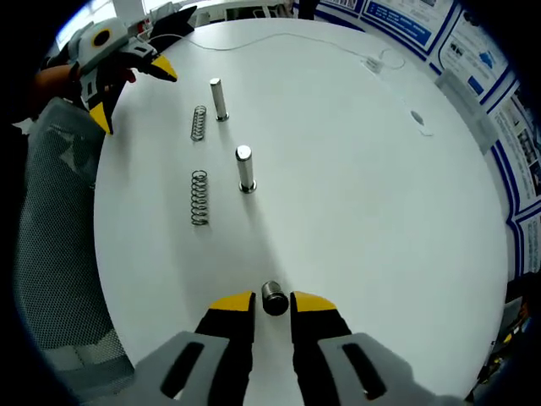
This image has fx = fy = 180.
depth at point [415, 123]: 24.2 cm
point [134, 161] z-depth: 17.3 cm
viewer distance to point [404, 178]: 19.5 cm
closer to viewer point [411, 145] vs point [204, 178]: point [204, 178]
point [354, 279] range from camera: 15.3 cm
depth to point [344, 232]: 16.7 cm
